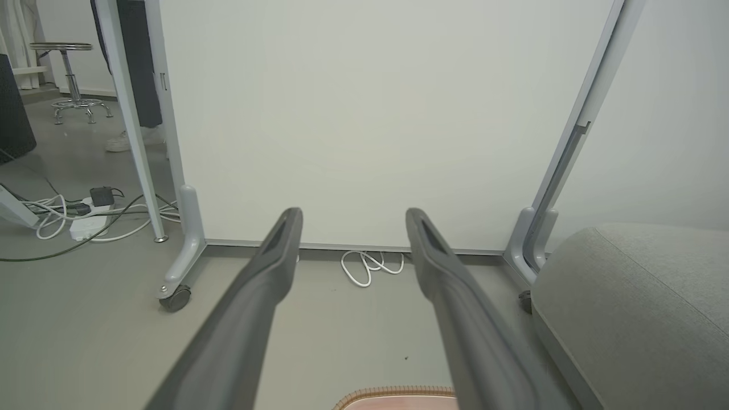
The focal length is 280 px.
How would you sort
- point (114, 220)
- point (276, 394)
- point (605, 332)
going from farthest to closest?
1. point (114, 220)
2. point (276, 394)
3. point (605, 332)

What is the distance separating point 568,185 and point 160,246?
1.220m

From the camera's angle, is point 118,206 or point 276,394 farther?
point 118,206

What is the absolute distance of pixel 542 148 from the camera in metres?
0.718

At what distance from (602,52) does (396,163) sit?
543 millimetres

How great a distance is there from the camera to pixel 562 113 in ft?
2.226

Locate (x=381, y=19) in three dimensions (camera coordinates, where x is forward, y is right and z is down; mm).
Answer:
(558, 36, -365)

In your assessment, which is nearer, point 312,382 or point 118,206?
point 312,382

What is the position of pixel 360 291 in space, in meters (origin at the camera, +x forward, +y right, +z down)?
(0.761, -0.009, 0.258)

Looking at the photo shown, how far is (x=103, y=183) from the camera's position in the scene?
1.157m

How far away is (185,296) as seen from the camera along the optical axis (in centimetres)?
65.2

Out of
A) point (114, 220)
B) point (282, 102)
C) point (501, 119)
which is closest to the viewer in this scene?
point (282, 102)

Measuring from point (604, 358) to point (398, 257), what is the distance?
551 millimetres

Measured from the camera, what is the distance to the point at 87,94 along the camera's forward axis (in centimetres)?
245.3

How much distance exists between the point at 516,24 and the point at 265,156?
2.084 ft

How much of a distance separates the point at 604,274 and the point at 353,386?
50.4 centimetres

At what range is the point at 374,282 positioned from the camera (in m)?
0.794

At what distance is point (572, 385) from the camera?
508 mm

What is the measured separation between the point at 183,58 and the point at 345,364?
0.724 metres

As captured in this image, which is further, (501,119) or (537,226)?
(537,226)

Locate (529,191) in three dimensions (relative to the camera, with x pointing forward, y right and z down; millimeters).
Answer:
(777, 467, -17)

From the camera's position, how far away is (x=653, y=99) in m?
0.666

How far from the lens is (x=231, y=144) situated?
25.65 inches
